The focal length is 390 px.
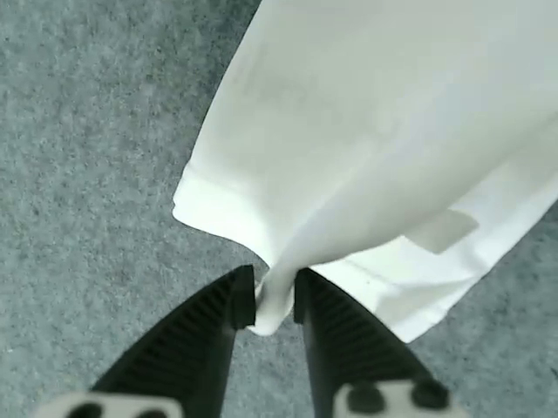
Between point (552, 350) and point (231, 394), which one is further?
point (231, 394)

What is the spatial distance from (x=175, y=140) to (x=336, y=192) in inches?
3.23

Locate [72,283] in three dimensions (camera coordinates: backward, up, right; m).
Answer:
(-0.238, -0.044, -0.124)

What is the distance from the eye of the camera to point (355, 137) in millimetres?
153

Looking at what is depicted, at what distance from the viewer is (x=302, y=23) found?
0.502 ft

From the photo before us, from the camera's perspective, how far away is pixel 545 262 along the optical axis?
15.2 centimetres

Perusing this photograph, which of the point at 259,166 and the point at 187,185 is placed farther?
the point at 187,185

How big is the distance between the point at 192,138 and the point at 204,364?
0.389 ft

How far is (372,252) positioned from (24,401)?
0.962 feet

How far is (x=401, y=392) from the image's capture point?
2.98 inches

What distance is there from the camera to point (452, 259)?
6.01 inches

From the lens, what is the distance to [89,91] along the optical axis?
19.3cm

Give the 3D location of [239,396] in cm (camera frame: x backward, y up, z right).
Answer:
(-22.3, -10.5, -2.2)

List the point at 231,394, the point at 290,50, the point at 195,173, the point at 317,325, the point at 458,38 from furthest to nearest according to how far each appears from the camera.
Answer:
1. the point at 231,394
2. the point at 195,173
3. the point at 290,50
4. the point at 458,38
5. the point at 317,325

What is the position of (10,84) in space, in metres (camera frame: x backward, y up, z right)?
(-0.208, 0.066, -0.141)

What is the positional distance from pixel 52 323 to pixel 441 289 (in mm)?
236

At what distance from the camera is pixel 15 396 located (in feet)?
0.972

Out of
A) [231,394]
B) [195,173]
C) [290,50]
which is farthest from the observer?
[231,394]

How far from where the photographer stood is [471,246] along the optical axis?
150 mm

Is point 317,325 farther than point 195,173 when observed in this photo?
No

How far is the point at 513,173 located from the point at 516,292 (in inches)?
2.03

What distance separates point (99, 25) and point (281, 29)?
0.287 ft

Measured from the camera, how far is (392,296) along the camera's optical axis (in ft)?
0.532
